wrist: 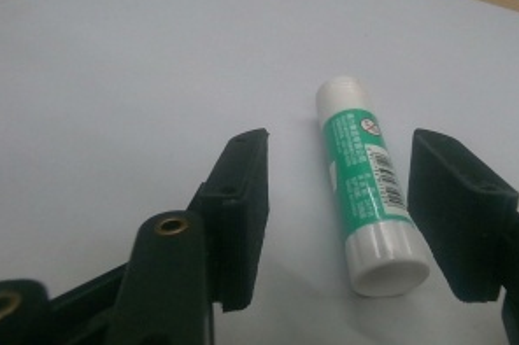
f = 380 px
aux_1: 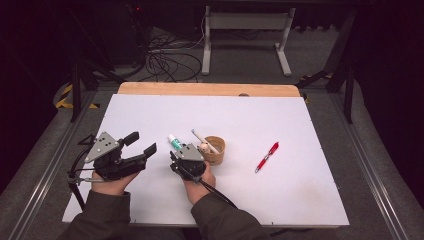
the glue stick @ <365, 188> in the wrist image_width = 2.3cm
